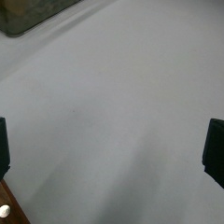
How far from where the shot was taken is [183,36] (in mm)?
257

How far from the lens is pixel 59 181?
0.12 meters

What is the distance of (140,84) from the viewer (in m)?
0.19

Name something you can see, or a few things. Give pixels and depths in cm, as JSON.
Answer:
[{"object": "metal rivet", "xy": [2, 206], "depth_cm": 9.8}]

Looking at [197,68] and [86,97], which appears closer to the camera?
[86,97]

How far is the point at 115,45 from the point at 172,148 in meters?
0.12

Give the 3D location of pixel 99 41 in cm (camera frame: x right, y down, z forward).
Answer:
(-1.4, -7.6, 21.7)

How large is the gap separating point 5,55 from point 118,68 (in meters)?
0.11

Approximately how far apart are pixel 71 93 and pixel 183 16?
0.22 m

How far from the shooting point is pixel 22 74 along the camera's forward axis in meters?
0.17

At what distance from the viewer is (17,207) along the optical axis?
100mm

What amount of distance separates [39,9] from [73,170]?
0.556 feet

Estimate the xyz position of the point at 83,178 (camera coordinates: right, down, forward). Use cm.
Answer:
(-1.8, 4.2, 12.5)

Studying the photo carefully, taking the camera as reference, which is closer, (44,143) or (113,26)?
(44,143)

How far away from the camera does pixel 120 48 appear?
8.50 inches

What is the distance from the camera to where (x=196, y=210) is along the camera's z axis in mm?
129

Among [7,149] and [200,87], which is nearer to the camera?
[7,149]

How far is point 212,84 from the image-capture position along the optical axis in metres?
0.21
